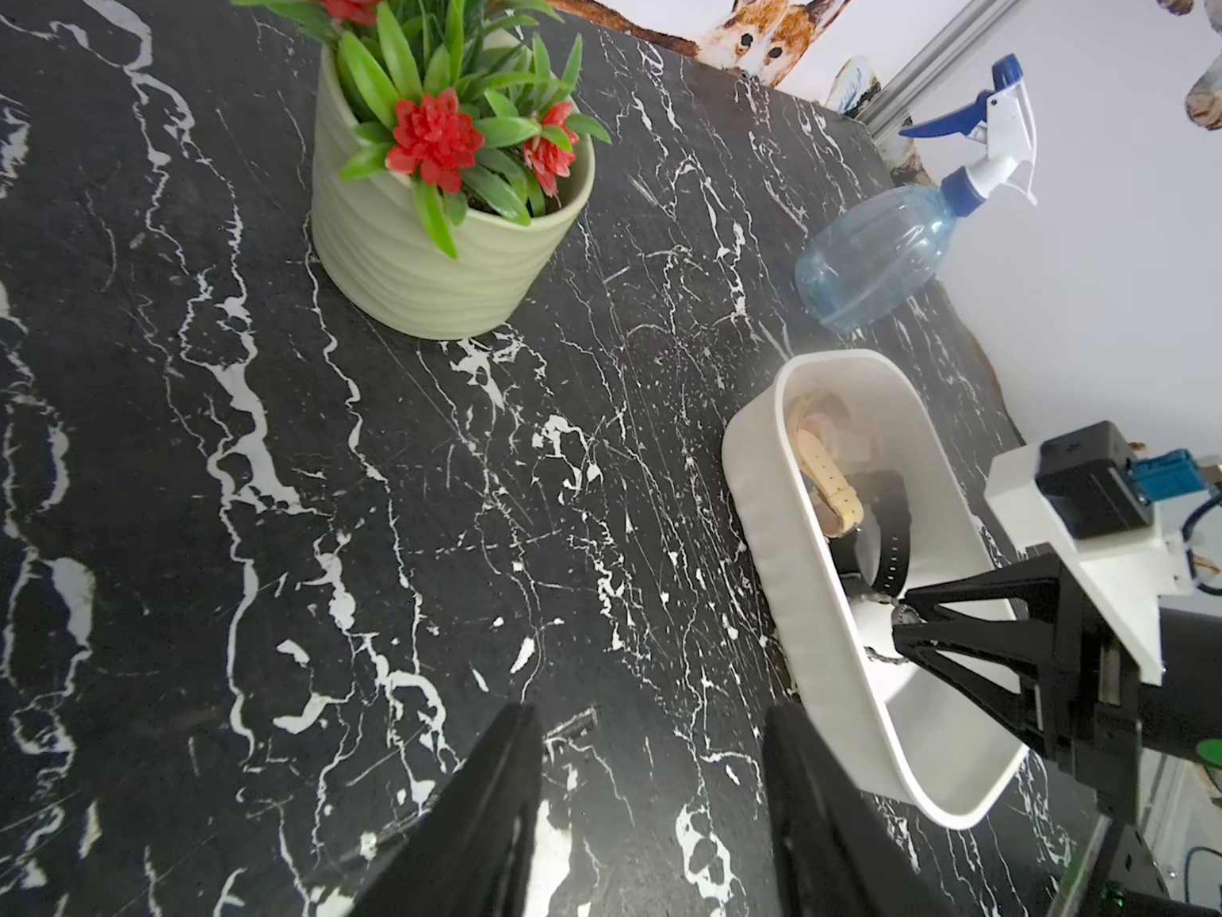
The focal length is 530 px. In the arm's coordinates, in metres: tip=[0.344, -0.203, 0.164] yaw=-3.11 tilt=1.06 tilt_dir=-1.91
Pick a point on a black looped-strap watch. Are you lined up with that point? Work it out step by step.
Black looped-strap watch: pixel (893, 518)
Where the gripper would land if lowered straight down: (445, 728)
Error right in the image: about 0.263 m
Error up in the image: about 0.118 m
Image right, in the arm's axes = (cos(yaw), sin(yaw)) = (cos(-3.11), sin(-3.11)) = (-1.000, -0.032)
Image up, in the arm's axes = (-sin(yaw), cos(yaw)) = (0.032, -1.000)
Move = error right * image right + error up * image up = 0.263 * (-1.000, -0.032) + 0.118 * (0.032, -1.000) = (-0.259, -0.126) m
Goal = tip + move = (0.344, -0.203) + (-0.259, -0.126) = (0.085, -0.329) m
Length of the move = sqrt((-0.259)^2 + (-0.126)^2) = 0.288 m
Lined up (within 0.02 m)? 0.288 >= 0.02, so no
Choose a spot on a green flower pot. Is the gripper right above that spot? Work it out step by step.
Green flower pot: pixel (433, 297)
Where the gripper would land if lowered straight down: (445, 728)
Error right in the image: about -0.042 m
Error up in the image: about 0.149 m
Image right, in the arm's axes = (cos(yaw), sin(yaw)) = (cos(-3.11), sin(-3.11)) = (-1.000, -0.032)
Image up, in the arm's axes = (-sin(yaw), cos(yaw)) = (0.032, -1.000)
Move = error right * image right + error up * image up = -0.042 * (-1.000, -0.032) + 0.149 * (0.032, -1.000) = (0.047, -0.148) m
Goal = tip + move = (0.344, -0.203) + (0.047, -0.148) = (0.391, -0.351) m
Length of the move = sqrt(0.047^2 + (-0.148)^2) = 0.155 m
Lined up (within 0.02 m)? 0.155 >= 0.02, so no
